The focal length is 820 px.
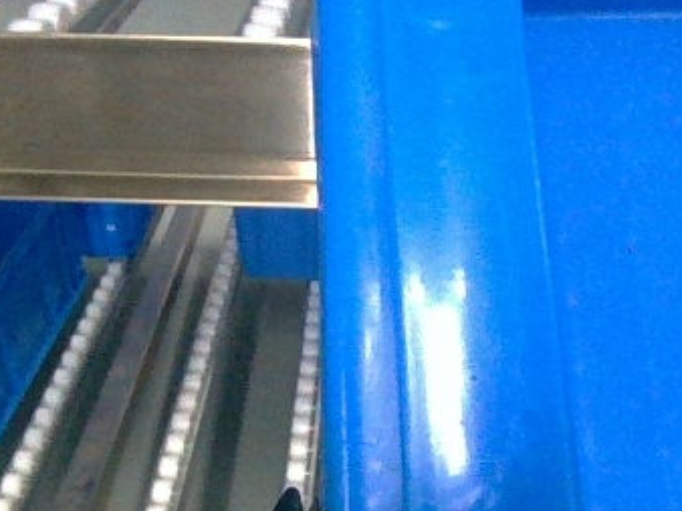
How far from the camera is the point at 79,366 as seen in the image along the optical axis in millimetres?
1082

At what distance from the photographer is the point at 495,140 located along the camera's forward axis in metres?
0.080

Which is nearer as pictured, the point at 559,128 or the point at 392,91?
the point at 392,91

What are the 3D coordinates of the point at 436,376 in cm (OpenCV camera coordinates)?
(0.9, 1.1, 7.2)

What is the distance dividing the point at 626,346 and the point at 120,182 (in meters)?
0.347

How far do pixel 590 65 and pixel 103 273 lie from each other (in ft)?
3.543

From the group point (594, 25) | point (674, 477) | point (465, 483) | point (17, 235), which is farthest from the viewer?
point (17, 235)

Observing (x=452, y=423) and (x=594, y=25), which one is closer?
(x=452, y=423)

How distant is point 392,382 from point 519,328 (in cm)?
1.3

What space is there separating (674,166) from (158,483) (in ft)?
2.417

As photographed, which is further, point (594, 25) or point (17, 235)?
point (17, 235)

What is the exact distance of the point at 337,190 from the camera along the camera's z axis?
0.083 m

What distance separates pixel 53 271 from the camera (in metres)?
1.116

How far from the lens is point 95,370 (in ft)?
3.595

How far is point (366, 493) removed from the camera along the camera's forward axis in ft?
0.233

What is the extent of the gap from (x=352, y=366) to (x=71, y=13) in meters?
0.577

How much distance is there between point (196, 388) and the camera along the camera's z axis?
3.270ft

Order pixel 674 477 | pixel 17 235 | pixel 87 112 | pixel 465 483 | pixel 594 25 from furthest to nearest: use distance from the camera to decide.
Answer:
pixel 17 235, pixel 87 112, pixel 594 25, pixel 674 477, pixel 465 483

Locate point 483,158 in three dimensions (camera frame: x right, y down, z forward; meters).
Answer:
(0.014, -0.009, 0.080)

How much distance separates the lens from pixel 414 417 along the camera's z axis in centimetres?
7.1

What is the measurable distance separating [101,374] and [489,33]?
1069 millimetres

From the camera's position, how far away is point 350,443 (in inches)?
2.88

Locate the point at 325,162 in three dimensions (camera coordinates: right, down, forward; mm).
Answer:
(-2, -9, 85)
